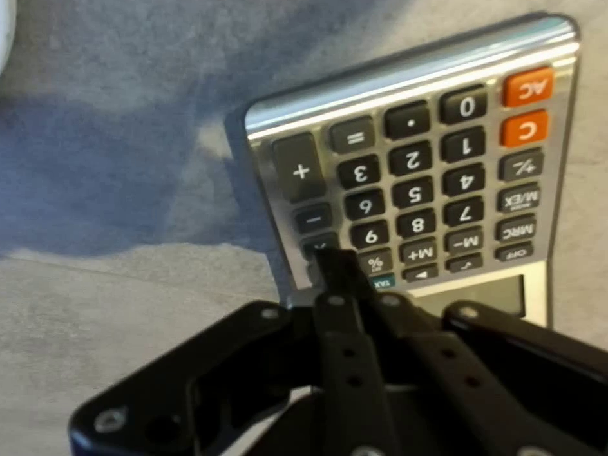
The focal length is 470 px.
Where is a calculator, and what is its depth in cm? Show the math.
Position in the image: (418, 194)
Opposite edges: (247, 136), (563, 171)
Size in the image = √((563 − 247)² + (171 − 136)²) = 318 px
Physical size ≈ 10.9 cm
Depth = focal length × physical size ÷ size in the image = 470 × 10.9 ÷ 318 = 16.1 cm
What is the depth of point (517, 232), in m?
0.175
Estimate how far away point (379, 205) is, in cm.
16.5
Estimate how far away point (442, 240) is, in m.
0.178
